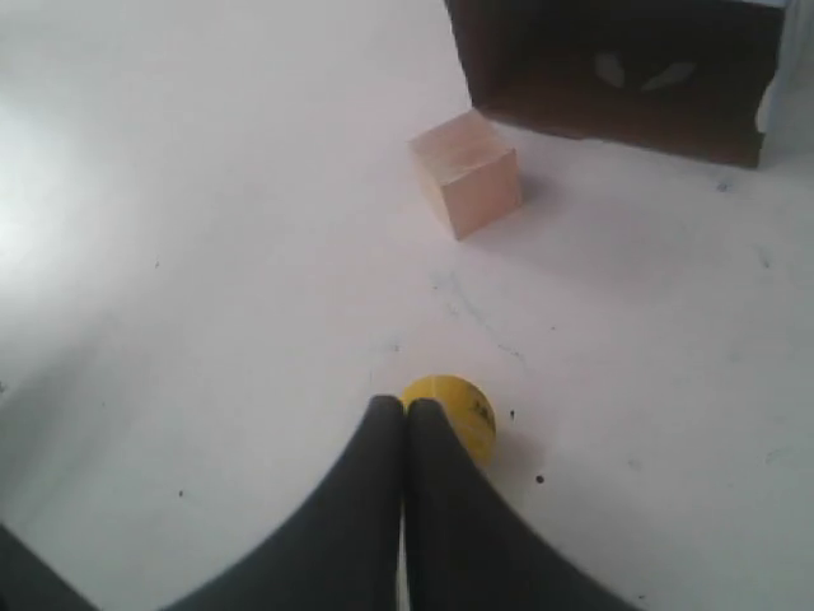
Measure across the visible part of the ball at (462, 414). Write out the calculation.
Real size ≈ 5.5 cm
Endpoints: (416, 380), (495, 438)
Apparent size = √((495 − 416)² + (438 − 380)²) = 98 px
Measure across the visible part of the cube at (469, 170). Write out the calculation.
Real size ≈ 8.1 cm
Endpoints: (444, 122), (495, 219)
Apparent size = √((495 − 444)² + (219 − 122)²) = 110 px
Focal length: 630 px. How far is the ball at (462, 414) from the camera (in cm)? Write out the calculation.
Depth = focal length × real size ÷ apparent size = 630 × 5.5 ÷ 98 = 35.4 cm
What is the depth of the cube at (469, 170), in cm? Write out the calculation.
Depth = focal length × real size ÷ apparent size = 630 × 8.1 ÷ 110 = 46.4 cm
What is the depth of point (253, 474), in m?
0.401
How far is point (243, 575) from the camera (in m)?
0.063
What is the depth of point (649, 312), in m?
0.397
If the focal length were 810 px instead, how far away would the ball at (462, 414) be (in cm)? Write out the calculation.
Depth = focal length × real size ÷ apparent size = 810 × 5.5 ÷ 98 = 45.5 cm
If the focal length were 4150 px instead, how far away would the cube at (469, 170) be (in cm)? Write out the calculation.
Depth = focal length × real size ÷ apparent size = 4150 × 8.1 ÷ 110 = 305.6 cm
